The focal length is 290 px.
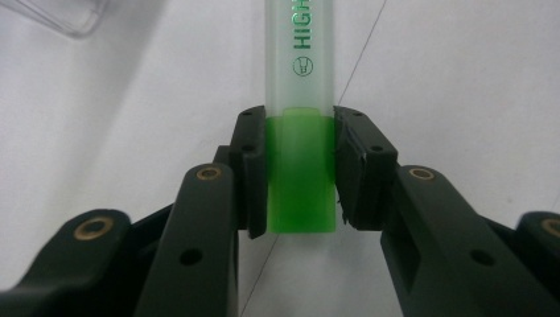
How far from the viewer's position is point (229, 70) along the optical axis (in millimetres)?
116

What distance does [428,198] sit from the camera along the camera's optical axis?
6.8cm

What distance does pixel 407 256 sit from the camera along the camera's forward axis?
0.07 metres

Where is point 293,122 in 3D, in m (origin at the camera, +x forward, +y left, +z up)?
(0.090, -0.004, 0.011)

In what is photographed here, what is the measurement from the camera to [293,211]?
0.294 feet

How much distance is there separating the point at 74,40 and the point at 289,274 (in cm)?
13.0

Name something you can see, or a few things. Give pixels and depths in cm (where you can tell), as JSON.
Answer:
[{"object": "clear divided box", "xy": [65, 16]}, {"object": "green highlighter", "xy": [300, 45], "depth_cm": 9.4}]

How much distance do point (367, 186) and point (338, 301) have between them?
58 mm

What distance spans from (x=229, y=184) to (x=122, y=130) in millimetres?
69

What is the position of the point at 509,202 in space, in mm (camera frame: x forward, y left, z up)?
(112, -90, -17)

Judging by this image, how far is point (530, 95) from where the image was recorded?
0.373ft

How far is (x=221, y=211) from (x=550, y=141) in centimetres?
13.1

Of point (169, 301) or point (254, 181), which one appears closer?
point (169, 301)

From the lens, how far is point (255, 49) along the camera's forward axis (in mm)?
116

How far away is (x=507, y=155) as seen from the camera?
0.11m

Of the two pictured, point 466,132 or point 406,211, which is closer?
point 406,211

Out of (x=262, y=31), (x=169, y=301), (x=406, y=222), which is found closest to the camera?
(x=169, y=301)

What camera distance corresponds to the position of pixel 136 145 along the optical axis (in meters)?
0.12
